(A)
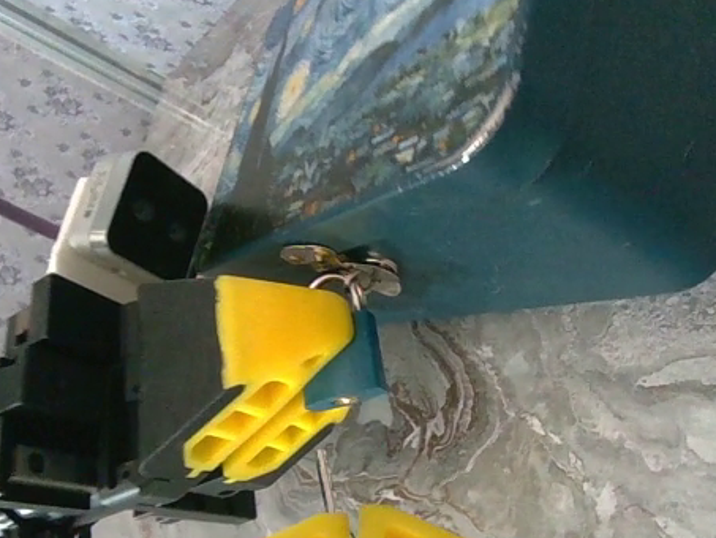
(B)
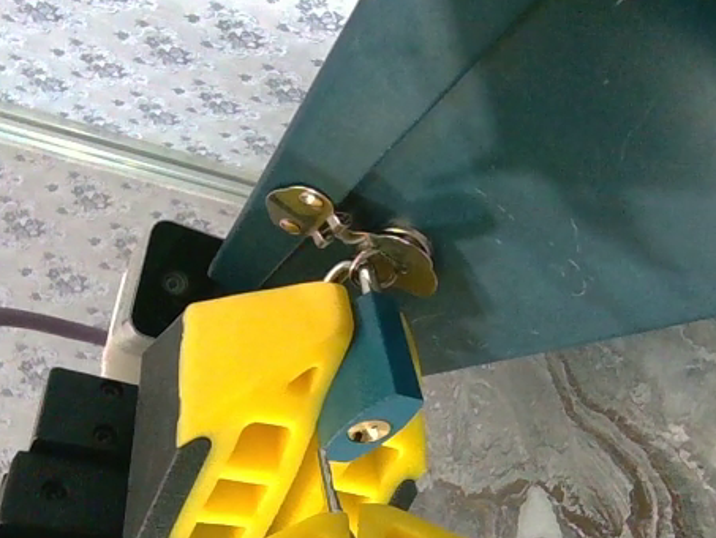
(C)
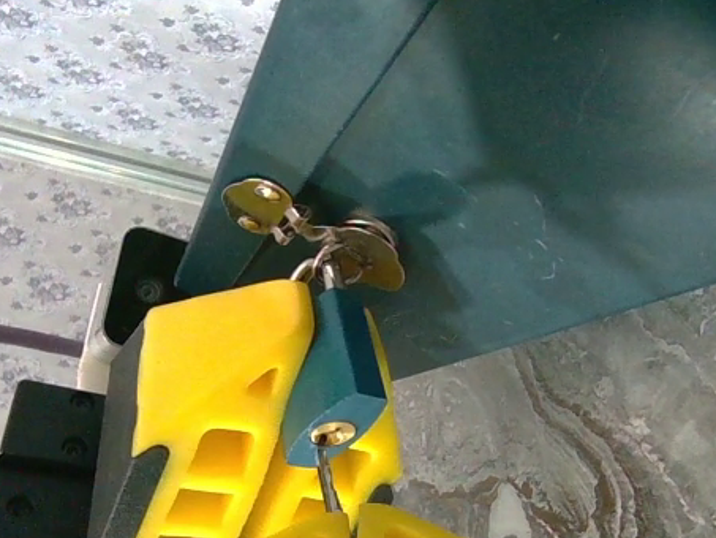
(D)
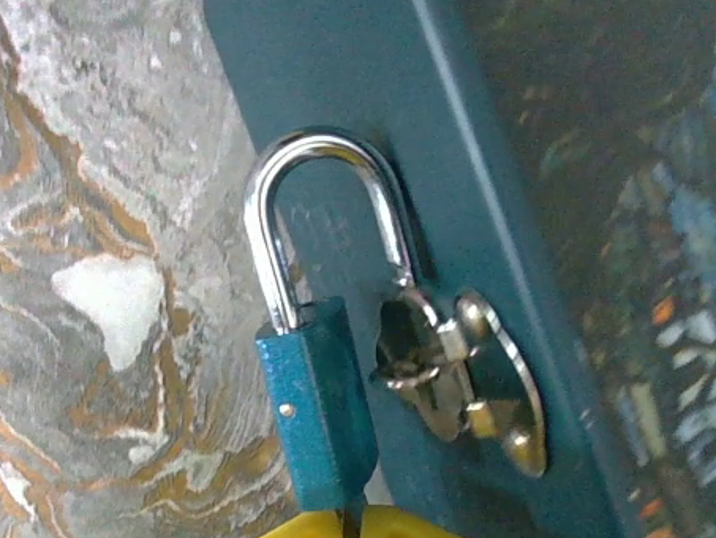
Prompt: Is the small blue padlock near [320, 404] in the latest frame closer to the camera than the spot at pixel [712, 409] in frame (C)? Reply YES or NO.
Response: YES

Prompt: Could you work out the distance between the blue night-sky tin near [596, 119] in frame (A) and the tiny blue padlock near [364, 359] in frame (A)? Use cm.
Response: 8.5 centimeters

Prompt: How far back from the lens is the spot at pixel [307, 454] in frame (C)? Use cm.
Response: 10.7 centimeters

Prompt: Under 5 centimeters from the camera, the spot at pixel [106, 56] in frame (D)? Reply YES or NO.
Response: NO

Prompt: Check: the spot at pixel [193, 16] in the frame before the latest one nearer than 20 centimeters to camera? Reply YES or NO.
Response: NO

